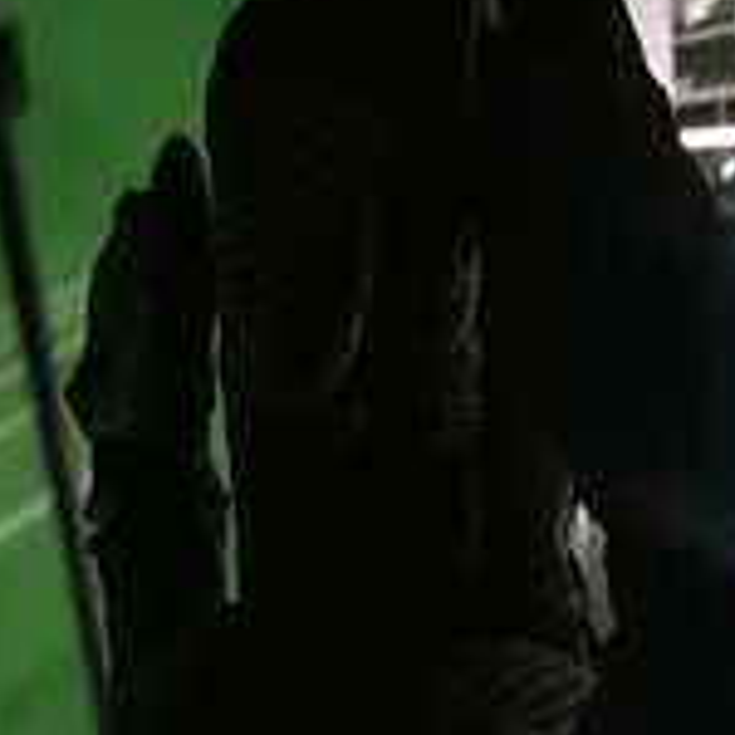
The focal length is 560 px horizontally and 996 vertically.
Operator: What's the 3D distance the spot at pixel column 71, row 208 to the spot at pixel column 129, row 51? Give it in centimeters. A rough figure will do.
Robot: 22 cm
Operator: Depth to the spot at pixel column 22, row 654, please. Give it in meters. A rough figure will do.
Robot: 1.18 m
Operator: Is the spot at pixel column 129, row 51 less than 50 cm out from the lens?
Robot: No
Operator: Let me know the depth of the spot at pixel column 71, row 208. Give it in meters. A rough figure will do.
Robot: 1.10 m
